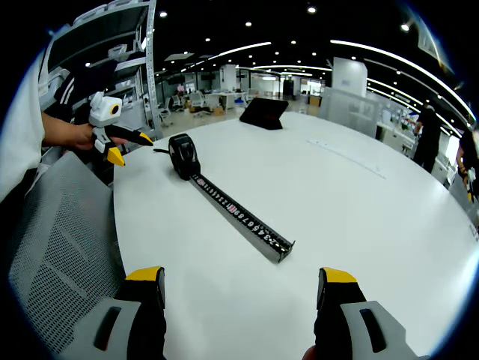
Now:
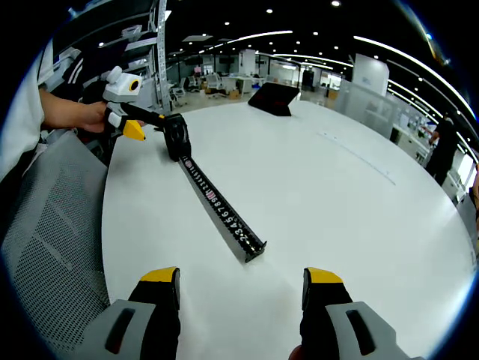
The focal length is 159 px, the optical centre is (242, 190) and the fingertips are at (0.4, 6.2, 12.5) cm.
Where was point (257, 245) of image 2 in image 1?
[286, 246]
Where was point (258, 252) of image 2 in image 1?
[288, 251]
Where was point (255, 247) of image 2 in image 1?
[285, 247]
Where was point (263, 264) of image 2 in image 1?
[292, 262]
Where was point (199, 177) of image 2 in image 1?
[216, 193]
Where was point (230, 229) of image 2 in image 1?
[259, 236]
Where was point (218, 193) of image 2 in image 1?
[239, 206]
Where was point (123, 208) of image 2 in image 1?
[139, 228]
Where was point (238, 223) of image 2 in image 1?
[265, 230]
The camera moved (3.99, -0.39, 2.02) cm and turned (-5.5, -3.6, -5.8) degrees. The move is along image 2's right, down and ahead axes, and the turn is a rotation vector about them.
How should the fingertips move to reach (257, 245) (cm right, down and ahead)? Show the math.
Match in image 1: (286, 246)
Lens distortion: too large to triangulate
Estimated depth: about 15.7 cm
Right of the camera: about 1.5 cm
Down from the camera: about 5.7 cm
From the fingertips = (right, down, depth) - fingertips = (1.5, 5.7, 15.7) - (0.4, 6.2, 12.5) = (1.1, -0.5, 3.2) cm
Is that point where the fingertips would close? no
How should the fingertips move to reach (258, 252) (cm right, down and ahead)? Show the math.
Match in image 1: (288, 251)
Lens distortion: too large to triangulate
Estimated depth: about 15.4 cm
Right of the camera: about 1.7 cm
Down from the camera: about 6.4 cm
From the fingertips = (right, down, depth) - fingertips = (1.7, 6.4, 15.4) - (0.4, 6.2, 12.5) = (1.3, 0.2, 2.9) cm
Is that point where the fingertips would close? no
